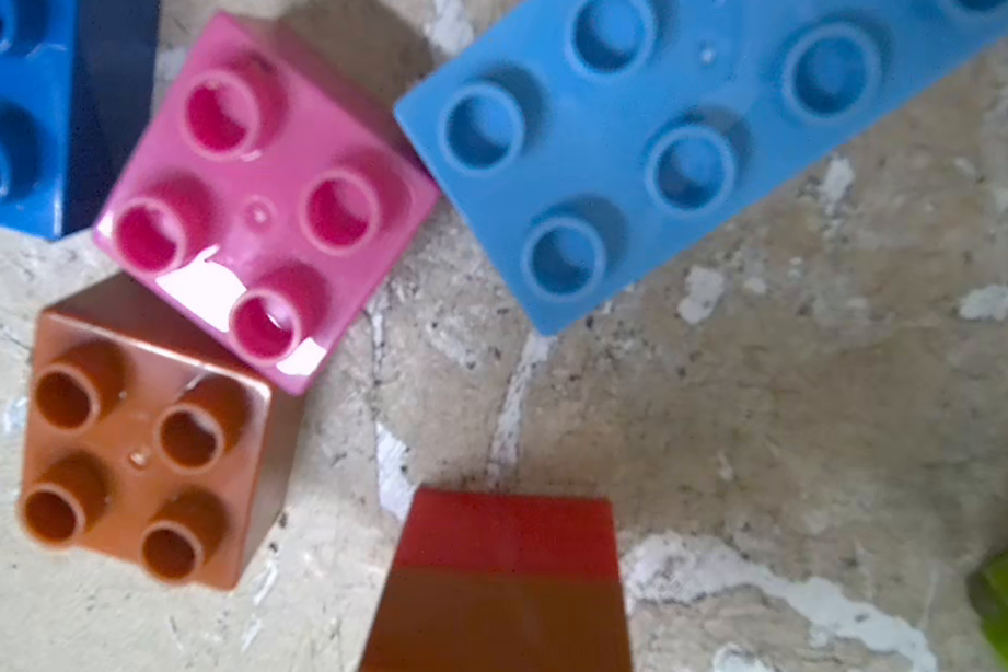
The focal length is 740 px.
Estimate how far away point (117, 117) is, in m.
0.096
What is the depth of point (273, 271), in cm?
8.9
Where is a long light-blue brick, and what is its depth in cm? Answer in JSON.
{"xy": [723, 19], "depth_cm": 7.8}
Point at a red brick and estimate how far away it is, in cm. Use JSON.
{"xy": [508, 531], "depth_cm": 10.8}
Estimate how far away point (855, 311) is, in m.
0.105
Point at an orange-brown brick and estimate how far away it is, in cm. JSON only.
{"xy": [149, 451], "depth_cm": 9.7}
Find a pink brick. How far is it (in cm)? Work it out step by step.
Pixel: (263, 189)
Opposite edges: (154, 118), (383, 281)
Size in the image = √((383 − 154)² + (281 − 118)²) = 281 px
Actual size ≈ 3.1 cm
Depth = focal length × actual size ÷ size in the image = 740 × 3.1 ÷ 281 = 8.2 cm
